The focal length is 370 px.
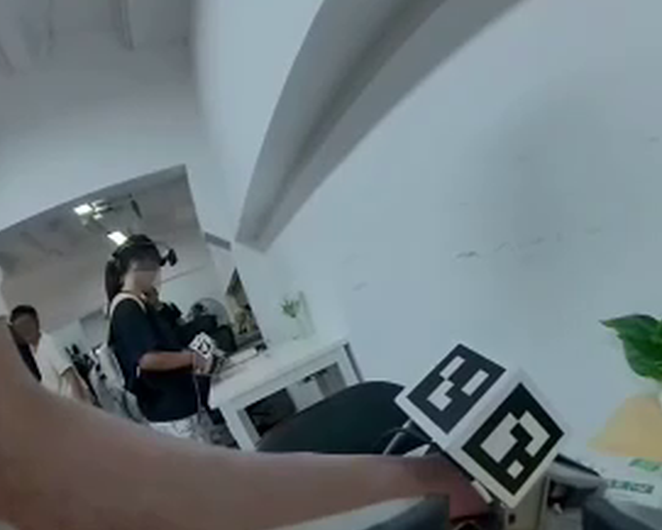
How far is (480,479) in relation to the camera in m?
0.171

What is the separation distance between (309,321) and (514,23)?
6.265 feet

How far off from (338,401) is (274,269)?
1.956 metres

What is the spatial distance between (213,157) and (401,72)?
2.445m

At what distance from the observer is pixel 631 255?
1.188 ft

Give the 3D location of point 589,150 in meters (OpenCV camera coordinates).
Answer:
(0.314, -0.165, 0.391)

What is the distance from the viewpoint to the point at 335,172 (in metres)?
1.208

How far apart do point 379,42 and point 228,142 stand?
129.5cm

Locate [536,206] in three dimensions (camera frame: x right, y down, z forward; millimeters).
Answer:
(299, -100, 503)

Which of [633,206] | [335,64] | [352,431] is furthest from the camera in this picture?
[335,64]

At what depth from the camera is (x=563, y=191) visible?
448 mm

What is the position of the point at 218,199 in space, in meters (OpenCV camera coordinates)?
(-0.836, -0.481, 2.966)

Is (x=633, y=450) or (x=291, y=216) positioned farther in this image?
(x=291, y=216)

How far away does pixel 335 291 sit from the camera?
5.204ft

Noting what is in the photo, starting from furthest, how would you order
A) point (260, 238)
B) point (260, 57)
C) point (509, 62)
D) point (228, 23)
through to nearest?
point (260, 238), point (228, 23), point (260, 57), point (509, 62)

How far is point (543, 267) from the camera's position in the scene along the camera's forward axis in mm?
519

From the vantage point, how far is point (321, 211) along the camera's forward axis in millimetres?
1445

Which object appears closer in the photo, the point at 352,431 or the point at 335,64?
the point at 352,431

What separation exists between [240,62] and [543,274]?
1264 mm

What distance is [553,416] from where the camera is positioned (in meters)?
0.177

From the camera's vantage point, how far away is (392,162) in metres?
0.875

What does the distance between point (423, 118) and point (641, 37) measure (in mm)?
455
